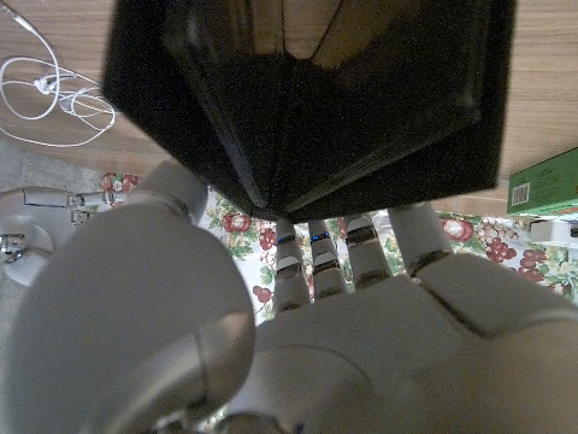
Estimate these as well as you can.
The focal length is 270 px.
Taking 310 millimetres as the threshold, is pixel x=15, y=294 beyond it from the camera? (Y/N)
Y
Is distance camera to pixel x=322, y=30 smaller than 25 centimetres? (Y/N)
Y
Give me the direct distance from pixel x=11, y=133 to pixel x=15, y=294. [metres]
roughly 0.429 metres
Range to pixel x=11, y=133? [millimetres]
roughly 629 millimetres
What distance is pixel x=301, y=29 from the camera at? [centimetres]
roughly 19.4 centimetres
